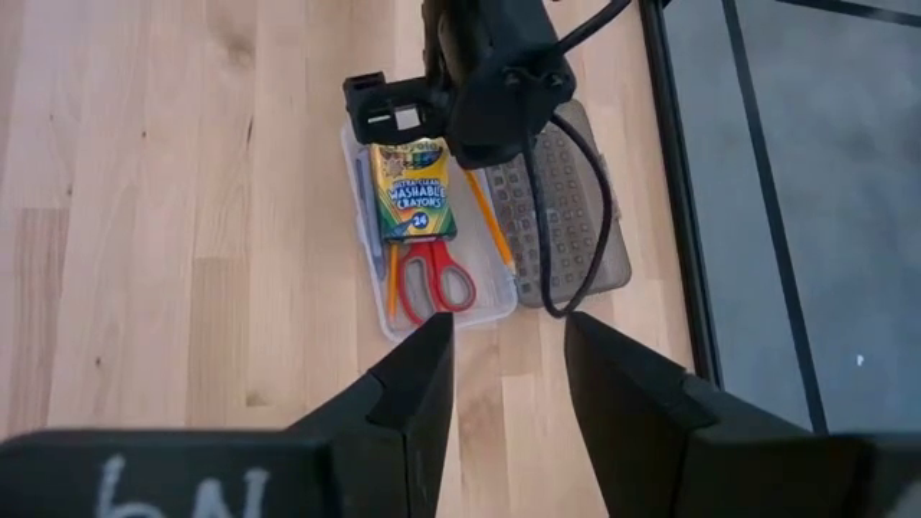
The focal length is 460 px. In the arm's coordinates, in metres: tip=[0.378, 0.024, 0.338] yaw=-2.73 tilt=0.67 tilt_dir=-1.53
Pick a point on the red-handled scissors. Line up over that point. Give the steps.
Red-handled scissors: at (430, 282)
Where the gripper would land: (365, 372)
Offset right in the picture: about 0.061 m
Offset up in the picture: about 0.089 m
Picture right, in the arm's axes = (cos(yaw), sin(yaw)) = (cos(-2.73), sin(-2.73)) = (-0.916, -0.400)
Picture up, in the arm's axes = (-sin(yaw), cos(yaw)) = (0.400, -0.916)
Move = offset right * picture right + offset up * picture up = 0.061 * (-0.916, -0.400) + 0.089 * (0.400, -0.916) = (-0.020, -0.106) m
Target = tip + move = (0.378, 0.024) + (-0.020, -0.106) = (0.358, -0.082) m
Length of the move = sqrt((-0.020)^2 + (-0.106)^2) = 0.108 m
Lined up before moving (within 0.02 m)? 0.108 >= 0.02, so no
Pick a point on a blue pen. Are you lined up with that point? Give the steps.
Blue pen: at (370, 219)
Where the gripper would land: (365, 372)
Offset right in the picture: about -0.003 m
Offset up in the picture: about 0.144 m
Picture right, in the arm's axes = (cos(yaw), sin(yaw)) = (cos(-2.73), sin(-2.73)) = (-0.916, -0.400)
Picture up, in the arm's axes = (-sin(yaw), cos(yaw)) = (0.400, -0.916)
Move = offset right * picture right + offset up * picture up = -0.003 * (-0.916, -0.400) + 0.144 * (0.400, -0.916) = (0.060, -0.131) m
Target = tip + move = (0.378, 0.024) + (0.060, -0.131) = (0.438, -0.107) m
Length of the move = sqrt(0.060^2 + (-0.131)^2) = 0.144 m
Lined up (within 0.02 m)? 0.144 >= 0.02, so no
